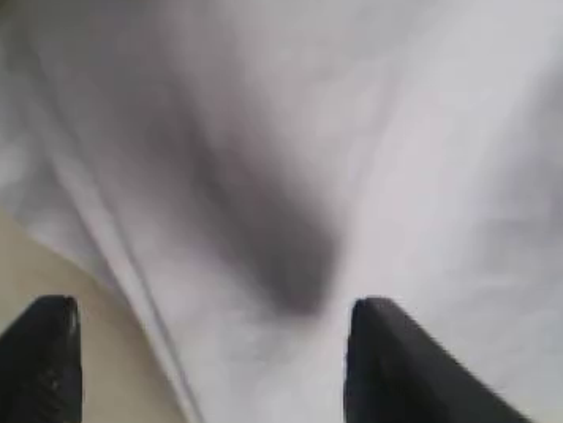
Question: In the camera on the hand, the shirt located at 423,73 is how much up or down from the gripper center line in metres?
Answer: up by 0.03 m

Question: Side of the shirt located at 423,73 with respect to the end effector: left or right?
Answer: right

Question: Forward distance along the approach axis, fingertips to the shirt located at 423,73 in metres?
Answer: 0.05 m

